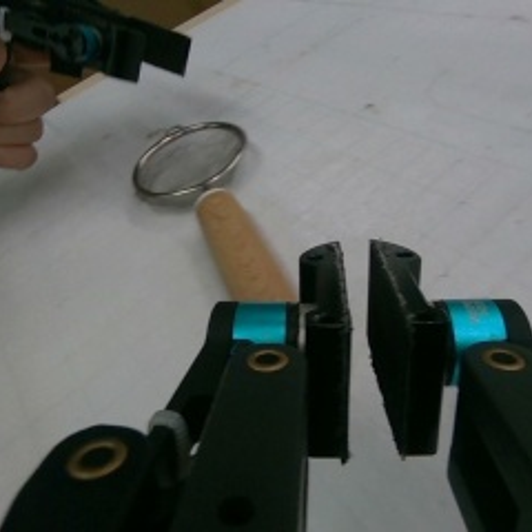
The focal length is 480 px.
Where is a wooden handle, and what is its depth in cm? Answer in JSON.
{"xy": [251, 271], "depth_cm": 19.9}
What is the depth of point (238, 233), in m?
0.22
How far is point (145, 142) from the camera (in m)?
0.34
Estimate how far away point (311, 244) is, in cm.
21.7
